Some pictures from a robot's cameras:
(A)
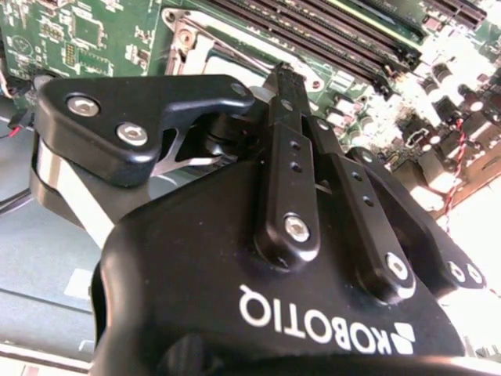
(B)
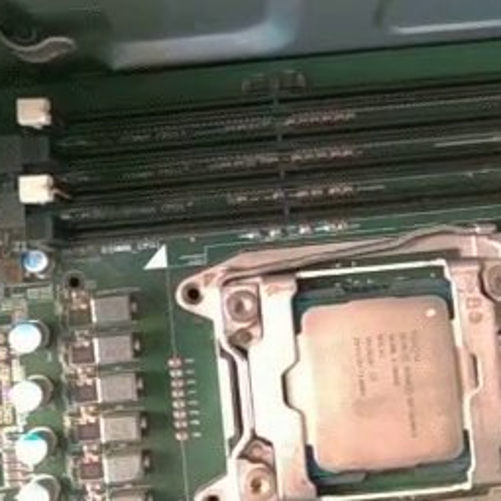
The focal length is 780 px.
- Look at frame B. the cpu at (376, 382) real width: 4.4 cm
